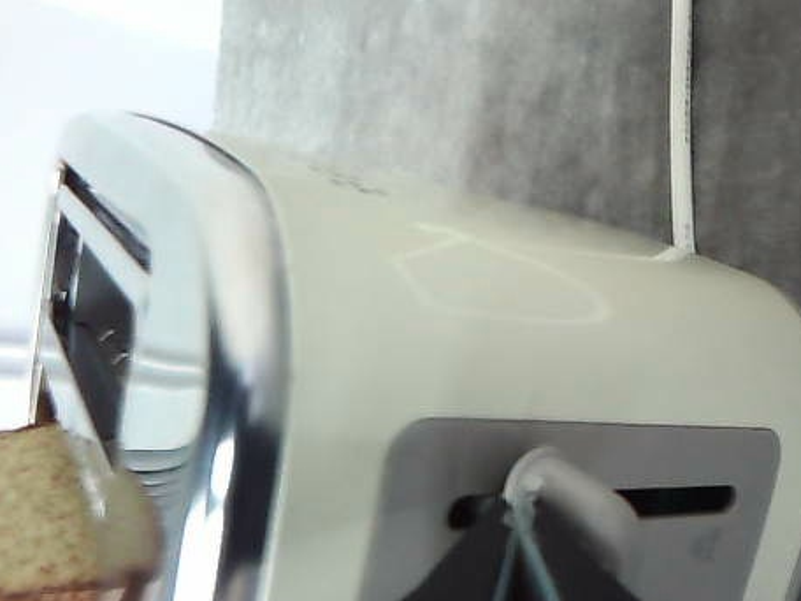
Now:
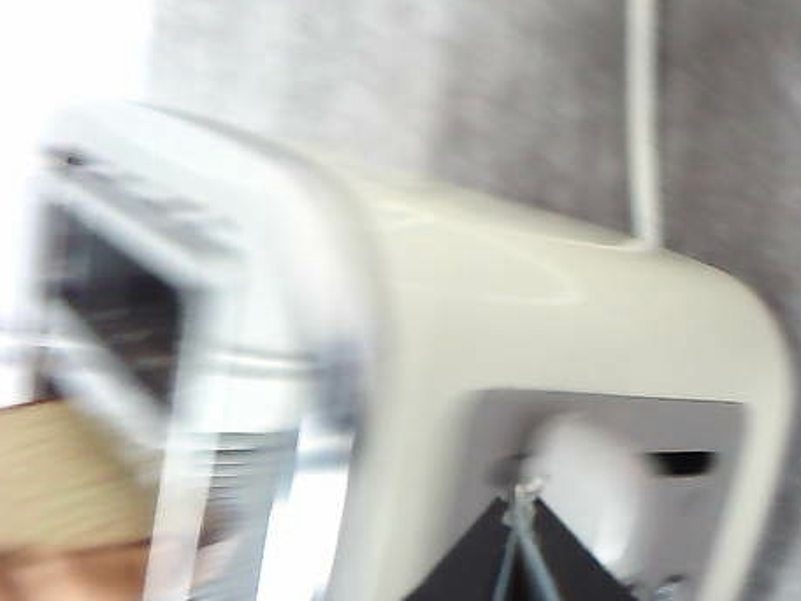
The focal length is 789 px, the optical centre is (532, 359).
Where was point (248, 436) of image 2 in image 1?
[162, 446]
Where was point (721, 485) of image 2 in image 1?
[746, 524]
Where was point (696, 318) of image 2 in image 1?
[717, 326]
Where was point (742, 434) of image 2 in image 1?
[771, 465]
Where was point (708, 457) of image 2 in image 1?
[727, 492]
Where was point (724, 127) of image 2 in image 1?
[769, 120]
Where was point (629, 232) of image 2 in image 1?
[666, 239]
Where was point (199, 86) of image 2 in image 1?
[262, 106]
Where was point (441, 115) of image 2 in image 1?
[481, 122]
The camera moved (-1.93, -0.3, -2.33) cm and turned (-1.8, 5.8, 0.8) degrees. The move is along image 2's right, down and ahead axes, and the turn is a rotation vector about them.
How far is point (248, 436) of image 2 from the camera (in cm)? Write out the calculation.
Match in image 1: (162, 446)
Lens distortion: small
Without the rotation = (162, 446) rotated by (1.8, -5.8, -0.8) degrees = (62, 431)
Parallax in x = 62 - 248 = -186 px
Pixels from centre = 62 - 532 = -470 px
Depth = (focal length × move right - pixels from centre × move ahead) / parallax = (789 × (-1.93) - (-470) × (-2.33)) / (-186) = (-1522.77 - 1095.1) / (-186) = -2617.87 / (-186) = 14.1 cm
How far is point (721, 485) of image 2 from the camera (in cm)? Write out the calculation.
Match in image 1: (746, 524)
Lens distortion: small
Without the rotation = (746, 524) rotated by (1.8, -5.8, -0.8) degrees = (663, 493)
Parallax in x = 663 - 721 = -58 px
Pixels from centre = 663 - 532 = 131 px
Depth = (focal length × move right - pixels from centre × move ahead) / parallax = (789 × (-1.93) - 131 × (-2.33)) / (-58) = (-1522.77 - (-305.23)) / (-58) = -1217.54 / (-58) = 21.0 cm
